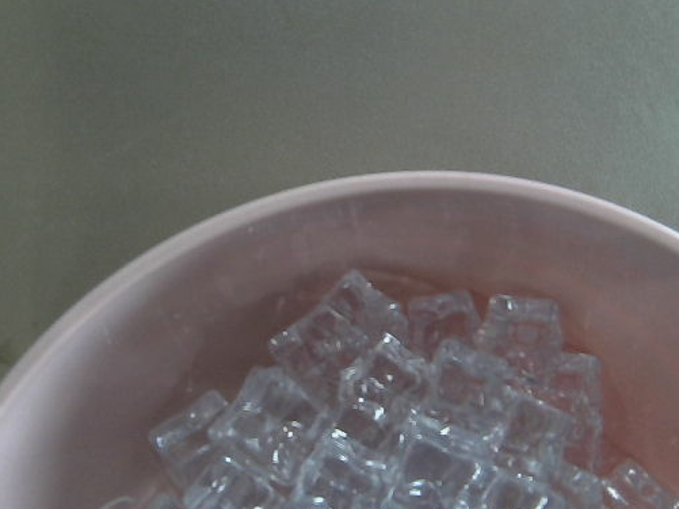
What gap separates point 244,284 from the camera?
0.481ft

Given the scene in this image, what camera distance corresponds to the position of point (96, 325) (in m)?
0.122

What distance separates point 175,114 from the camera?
218 millimetres

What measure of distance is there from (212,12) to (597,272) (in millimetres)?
156

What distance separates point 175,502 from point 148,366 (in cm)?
5.2

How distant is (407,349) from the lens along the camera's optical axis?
0.574ft

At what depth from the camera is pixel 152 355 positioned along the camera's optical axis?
148mm

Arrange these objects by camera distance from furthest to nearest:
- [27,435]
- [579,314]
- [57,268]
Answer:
[57,268]
[579,314]
[27,435]

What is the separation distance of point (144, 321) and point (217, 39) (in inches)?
4.92

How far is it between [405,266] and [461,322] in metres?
0.028

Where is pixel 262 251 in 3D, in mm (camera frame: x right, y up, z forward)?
(-17, 1, 134)

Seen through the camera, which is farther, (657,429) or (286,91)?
(286,91)

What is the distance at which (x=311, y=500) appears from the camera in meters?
0.169

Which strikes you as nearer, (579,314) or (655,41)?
(579,314)

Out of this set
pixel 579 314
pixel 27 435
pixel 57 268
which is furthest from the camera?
pixel 57 268

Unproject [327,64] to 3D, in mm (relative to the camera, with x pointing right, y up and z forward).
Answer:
(-4, 67, 221)

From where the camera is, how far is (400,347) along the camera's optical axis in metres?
0.174

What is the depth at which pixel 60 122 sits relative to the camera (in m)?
0.216

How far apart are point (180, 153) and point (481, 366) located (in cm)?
12.3

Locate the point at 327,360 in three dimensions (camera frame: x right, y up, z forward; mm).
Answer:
(-3, -30, 174)

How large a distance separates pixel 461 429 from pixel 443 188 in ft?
0.261

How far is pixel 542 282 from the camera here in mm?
160
